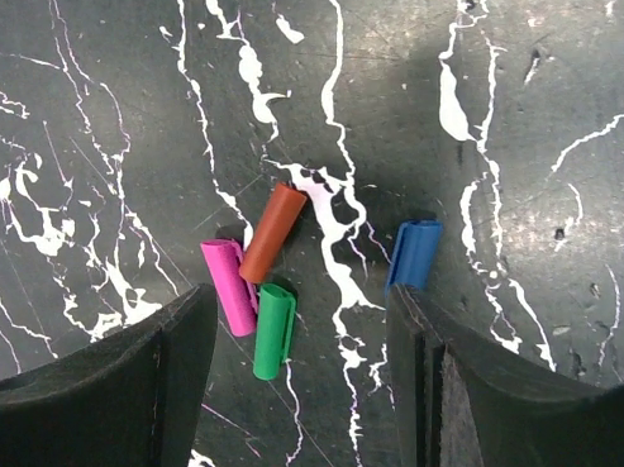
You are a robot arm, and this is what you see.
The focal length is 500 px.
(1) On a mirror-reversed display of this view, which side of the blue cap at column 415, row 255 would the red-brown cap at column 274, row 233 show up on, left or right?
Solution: Right
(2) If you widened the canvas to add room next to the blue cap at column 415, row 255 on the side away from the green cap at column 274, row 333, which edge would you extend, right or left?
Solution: Right
